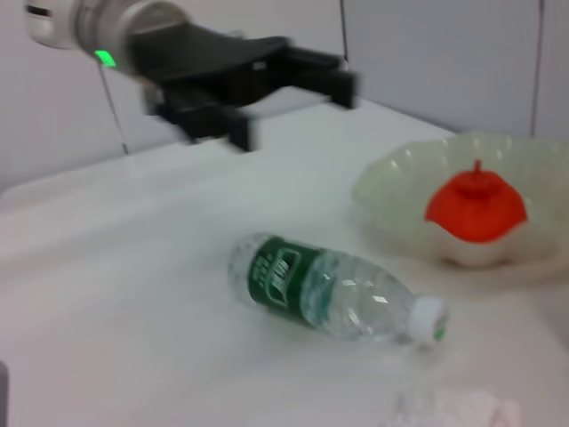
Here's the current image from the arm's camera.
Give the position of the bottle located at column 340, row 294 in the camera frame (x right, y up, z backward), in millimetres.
(37, -58, -390)
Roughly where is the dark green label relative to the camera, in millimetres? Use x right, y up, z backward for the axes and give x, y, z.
(-7, -39, -415)
